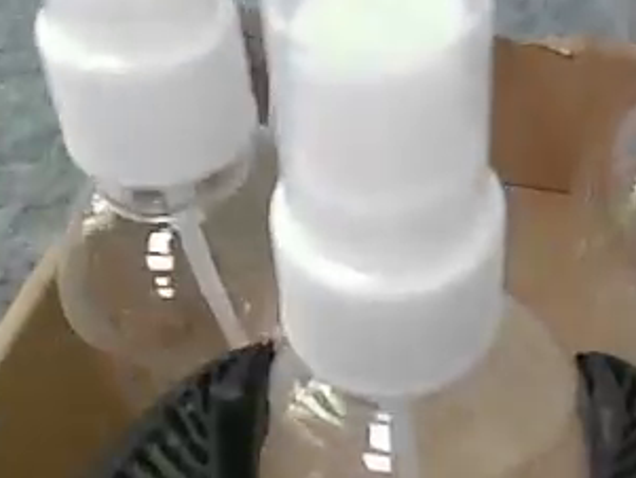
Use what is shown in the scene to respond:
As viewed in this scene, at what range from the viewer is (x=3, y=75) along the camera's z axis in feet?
1.218

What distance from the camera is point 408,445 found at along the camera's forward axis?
10.5 cm

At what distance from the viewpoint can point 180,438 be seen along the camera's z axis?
0.108m

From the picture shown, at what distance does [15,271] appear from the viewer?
1.015ft

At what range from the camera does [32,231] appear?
31.9 centimetres

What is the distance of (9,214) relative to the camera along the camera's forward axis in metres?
0.325

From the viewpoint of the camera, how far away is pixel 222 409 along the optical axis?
0.372ft

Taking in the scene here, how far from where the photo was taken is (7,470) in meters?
0.205

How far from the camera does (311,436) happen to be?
109mm
